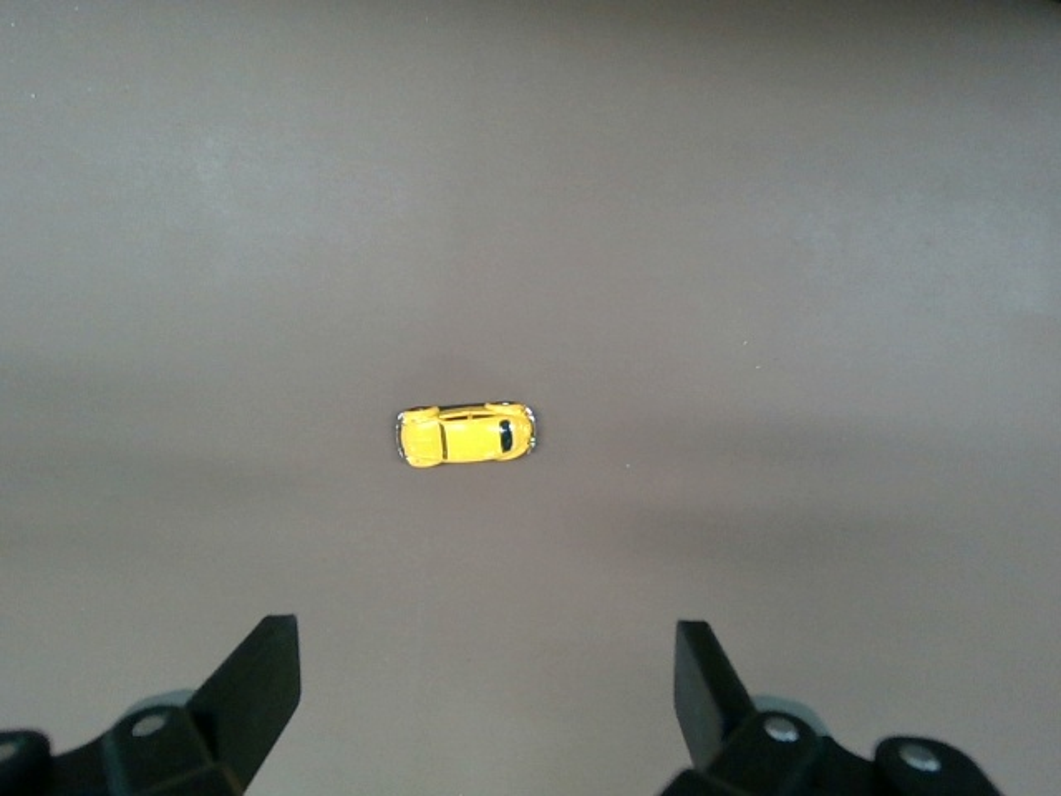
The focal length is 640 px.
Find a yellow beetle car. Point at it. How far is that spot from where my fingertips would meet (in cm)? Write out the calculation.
Where the fingertips would meet: pixel (492, 634), depth ≈ 16.4 cm
Yellow beetle car: pixel (481, 431), depth ≈ 49.6 cm
Ahead = object depth − fingertip depth = 49.6 − 16.4 = 33.2 cm
Right of the fingertips ≈ -3.0 cm
Down from the fingertips ≈ -3.6 cm
Total distance = √(ahead² + right² + down²) = √(33.2² + (-3.0)² + (-3.6)²) = 33.5 cm
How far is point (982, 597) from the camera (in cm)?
56.2
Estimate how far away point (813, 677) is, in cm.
57.3
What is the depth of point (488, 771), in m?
0.589
